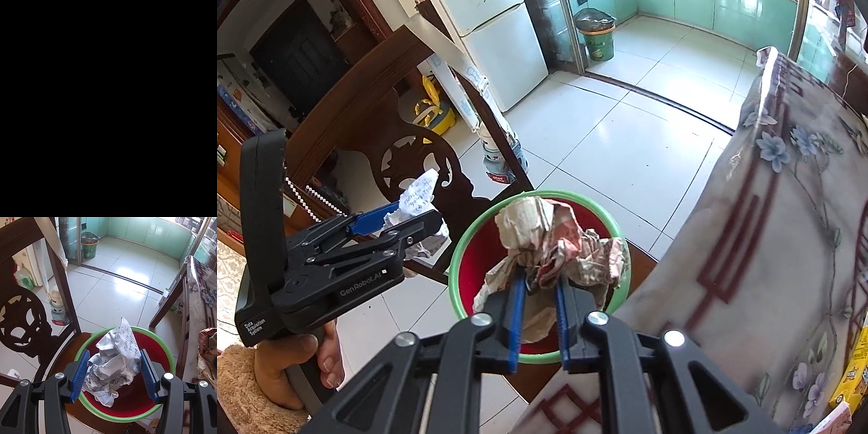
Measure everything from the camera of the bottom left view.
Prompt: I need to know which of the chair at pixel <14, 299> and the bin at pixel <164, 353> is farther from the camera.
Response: the bin

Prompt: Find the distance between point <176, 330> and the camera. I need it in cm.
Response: 113.5 centimetres

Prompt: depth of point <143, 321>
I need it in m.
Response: 1.157 metres

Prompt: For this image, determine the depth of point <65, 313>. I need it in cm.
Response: 47.4 centimetres

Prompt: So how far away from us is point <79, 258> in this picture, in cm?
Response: 145.9 centimetres

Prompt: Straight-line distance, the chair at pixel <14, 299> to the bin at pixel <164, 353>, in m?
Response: 0.402 metres

